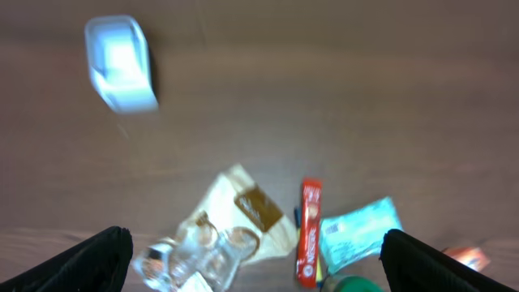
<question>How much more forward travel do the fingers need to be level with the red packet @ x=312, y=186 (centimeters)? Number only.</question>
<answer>29.1</answer>
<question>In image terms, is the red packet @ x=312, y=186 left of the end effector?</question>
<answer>No</answer>
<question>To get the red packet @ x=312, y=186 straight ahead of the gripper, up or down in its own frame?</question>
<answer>down</answer>
